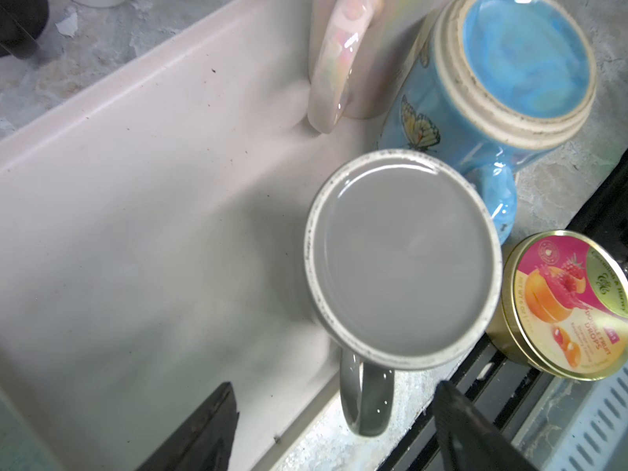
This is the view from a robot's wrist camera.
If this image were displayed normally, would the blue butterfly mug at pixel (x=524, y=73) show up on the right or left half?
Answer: right
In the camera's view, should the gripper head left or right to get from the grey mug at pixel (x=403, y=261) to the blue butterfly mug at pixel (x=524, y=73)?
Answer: right
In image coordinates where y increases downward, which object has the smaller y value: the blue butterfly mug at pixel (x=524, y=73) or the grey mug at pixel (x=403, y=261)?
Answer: the blue butterfly mug
